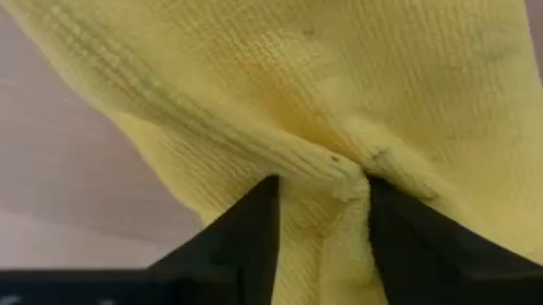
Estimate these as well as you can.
1. Gripper-frame vertical error to the yellow towel at column 351, row 171? (Unit: inches)
0.5 inches up
